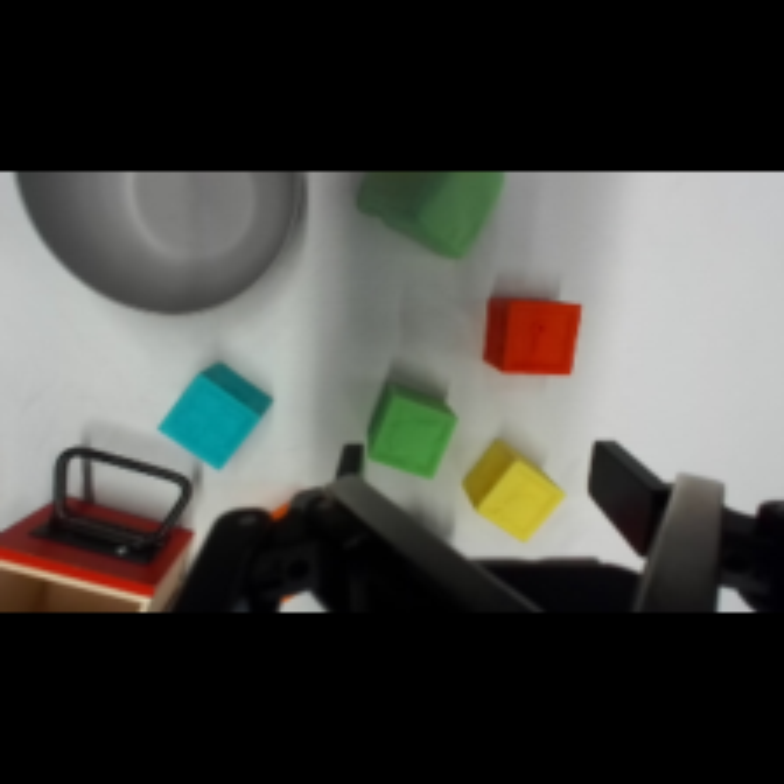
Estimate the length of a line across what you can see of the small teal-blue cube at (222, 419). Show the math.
Actual size ≈ 5.4 cm
Edge pixels: (186, 393), (246, 436)
Size in the image = √((246 − 186)² + (436 − 393)²) = 74 px
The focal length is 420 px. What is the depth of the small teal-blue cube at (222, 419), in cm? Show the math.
Distance from the camera = focal length × actual size ÷ size in the image = 420 × 5.4 ÷ 74 = 30.6 cm
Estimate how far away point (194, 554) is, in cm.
40.0
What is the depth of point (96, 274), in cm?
29.3
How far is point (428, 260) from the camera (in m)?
0.357
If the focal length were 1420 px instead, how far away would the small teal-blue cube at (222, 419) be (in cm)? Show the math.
Distance from the camera = focal length × actual size ÷ size in the image = 1420 × 5.4 ÷ 74 = 103.6 cm
